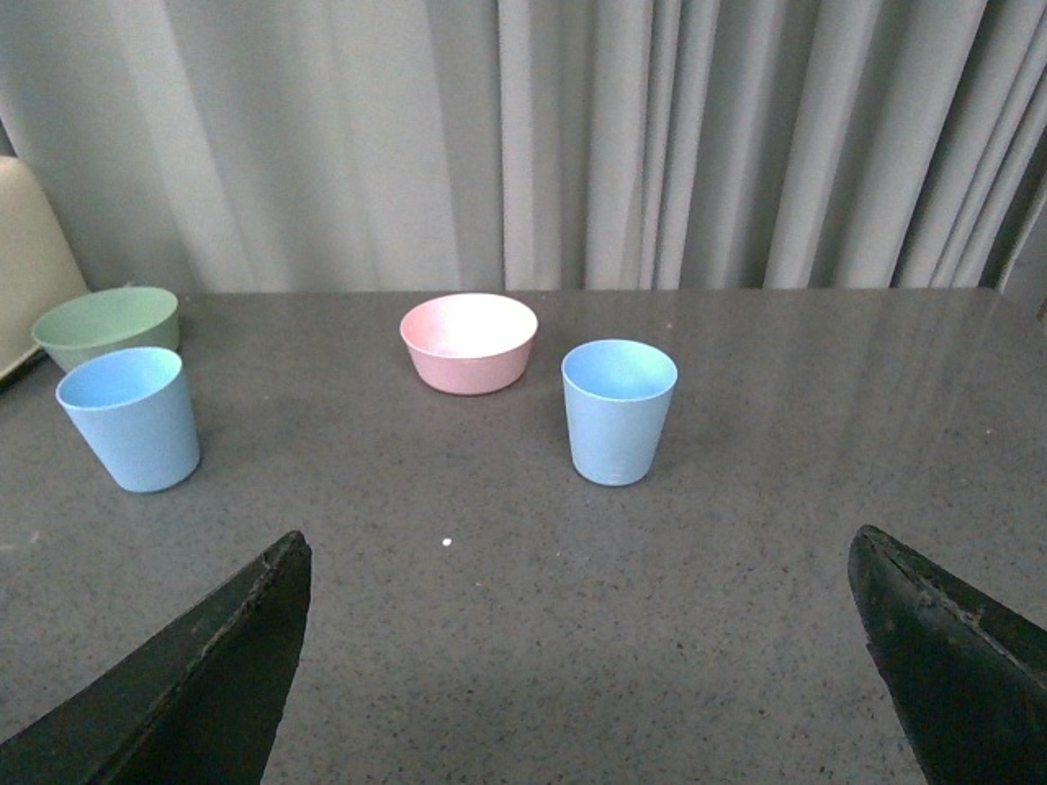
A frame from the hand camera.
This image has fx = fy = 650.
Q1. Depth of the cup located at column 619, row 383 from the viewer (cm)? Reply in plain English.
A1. The distance between the lens and the cup located at column 619, row 383 is 47.7 centimetres.

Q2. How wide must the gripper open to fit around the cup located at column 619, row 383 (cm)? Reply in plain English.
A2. The cup located at column 619, row 383 is roughly 6.6 centimetres across.

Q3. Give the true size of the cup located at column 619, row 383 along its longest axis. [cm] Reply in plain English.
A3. Lengthwise, the cup located at column 619, row 383 comes in at around 10.3 centimetres.

